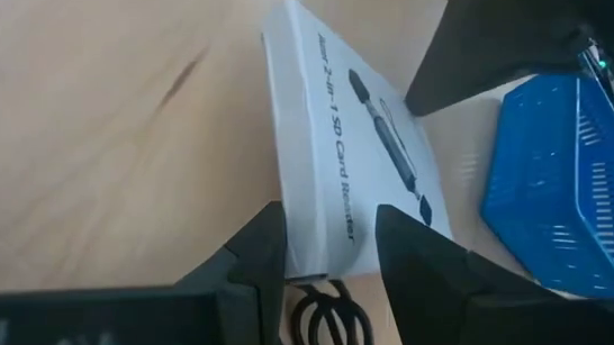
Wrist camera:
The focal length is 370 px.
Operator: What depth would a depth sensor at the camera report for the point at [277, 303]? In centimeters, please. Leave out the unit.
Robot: 9.3
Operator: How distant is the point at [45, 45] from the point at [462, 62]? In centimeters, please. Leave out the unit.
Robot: 15.6
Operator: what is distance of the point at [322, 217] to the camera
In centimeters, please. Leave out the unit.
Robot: 9.6
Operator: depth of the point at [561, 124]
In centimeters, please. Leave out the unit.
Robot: 22.3
